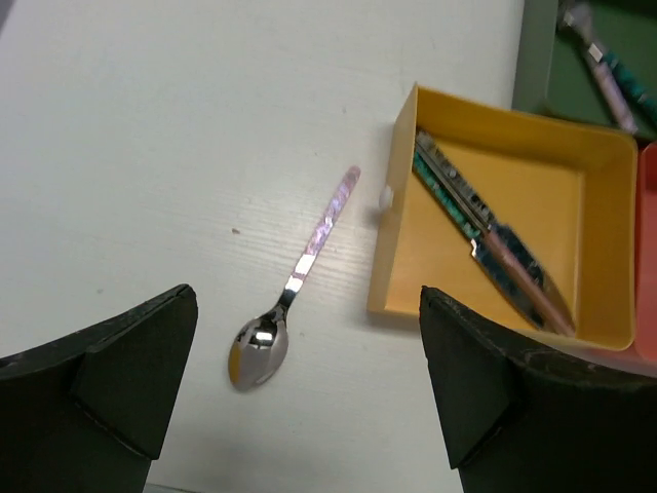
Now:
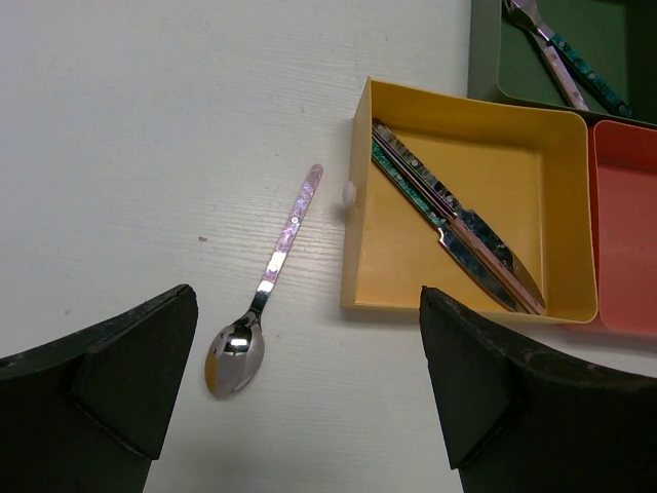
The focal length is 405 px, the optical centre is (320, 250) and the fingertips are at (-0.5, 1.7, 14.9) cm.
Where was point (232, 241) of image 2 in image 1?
[264, 236]
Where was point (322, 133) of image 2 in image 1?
[363, 135]
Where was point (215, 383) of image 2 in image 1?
[237, 375]
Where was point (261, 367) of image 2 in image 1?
[283, 363]
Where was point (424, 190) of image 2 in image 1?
[460, 201]
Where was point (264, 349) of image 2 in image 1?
[287, 346]
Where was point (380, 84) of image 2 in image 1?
[426, 92]
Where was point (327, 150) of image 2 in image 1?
[366, 153]
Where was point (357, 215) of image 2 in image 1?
[392, 220]
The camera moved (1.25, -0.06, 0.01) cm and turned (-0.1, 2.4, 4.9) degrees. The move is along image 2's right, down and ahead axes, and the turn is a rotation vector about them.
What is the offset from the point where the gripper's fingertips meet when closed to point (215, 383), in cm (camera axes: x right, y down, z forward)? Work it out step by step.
Match in image 1: (237, 375)
Lens distortion: small, but the point shifts too little to triangulate reliably
Depth: about 29.9 cm
Right of the camera: about -7.9 cm
Down from the camera: about 9.9 cm
From the fingertips = (right, down, depth) - fingertips = (-7.9, 9.9, 29.9) - (-0.5, 1.7, 14.9) = (-7.4, 8.2, 15.0) cm
Would the fingertips close on that exact spot? no
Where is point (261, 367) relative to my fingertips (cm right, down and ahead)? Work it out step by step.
Match in image 1: (283, 363)
Lens distortion: small
Corrected for the turn = (283, 363) rotated by (0.1, -2.4, -4.9) degrees = (276, 366)
Disparity in x = 276 - 261 = 15 px
Pixels from centre = 276 - 320 = -44 px
Depth = (focal length * move right - pixels from centre * move ahead) / disparity = (405 * 1.25 - (-44) * 0.01) / 15 = (506.25 - (-0.44)) / 15 = 506.69 / 15 = 33.8 cm
Right of the camera = (x - centre x) * depth / focal length = (261 - 320) * 33.8 / 405 = -4.9 cm
Down from the camera = (y - centre y) * depth / focal length = (367 - 250) * 33.8 / 405 = 9.8 cm
From the fingertips = (right, down, depth) - fingertips = (-4.9, 9.8, 33.8) - (-0.5, 1.7, 14.9) = (-4.4, 8.1, 18.9) cm
Would the fingertips close on that exact spot? no
